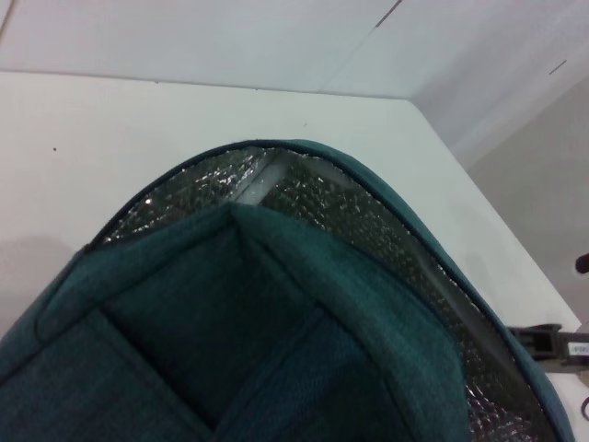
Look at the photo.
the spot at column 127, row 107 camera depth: 46 cm
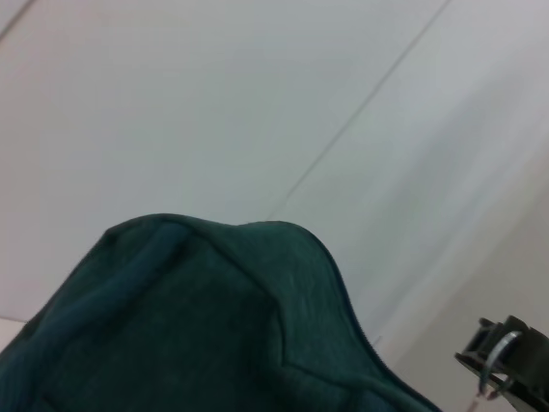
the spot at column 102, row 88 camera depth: 42 cm
